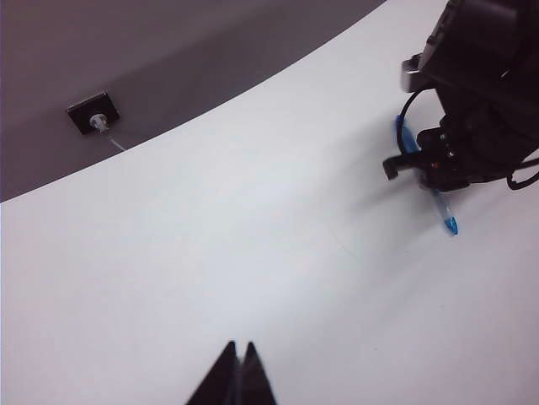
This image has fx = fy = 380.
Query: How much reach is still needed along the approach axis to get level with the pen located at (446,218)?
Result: about 11.2 inches
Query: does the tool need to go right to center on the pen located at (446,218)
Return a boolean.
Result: true
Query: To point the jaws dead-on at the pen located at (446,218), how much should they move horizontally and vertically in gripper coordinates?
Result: right: 7.3 inches / down: 5.2 inches
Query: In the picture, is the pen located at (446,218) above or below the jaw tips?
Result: above
